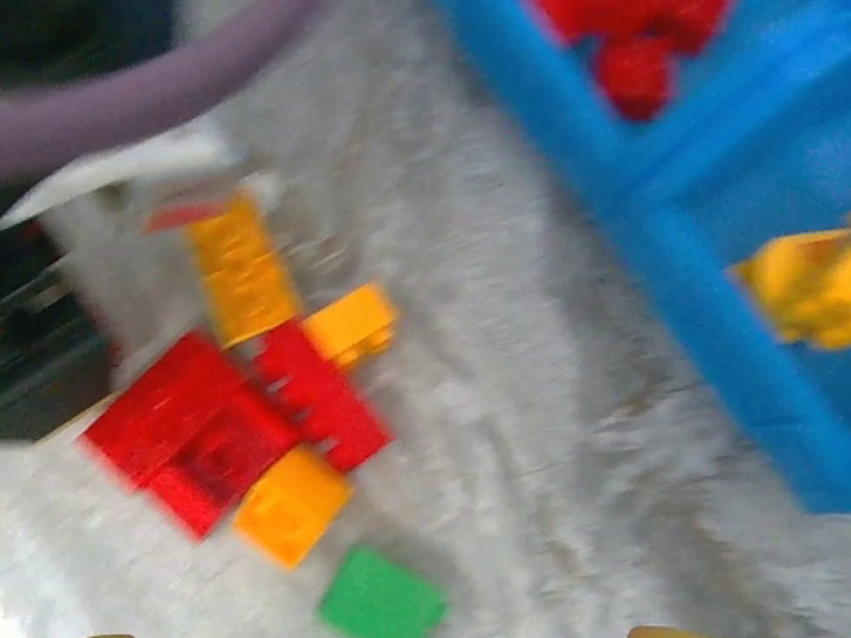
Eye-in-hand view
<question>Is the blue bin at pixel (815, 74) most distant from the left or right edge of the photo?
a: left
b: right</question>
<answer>a</answer>
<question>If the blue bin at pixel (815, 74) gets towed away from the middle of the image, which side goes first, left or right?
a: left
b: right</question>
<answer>b</answer>
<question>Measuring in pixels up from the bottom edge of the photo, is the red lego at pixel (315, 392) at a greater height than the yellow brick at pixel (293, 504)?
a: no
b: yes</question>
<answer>b</answer>
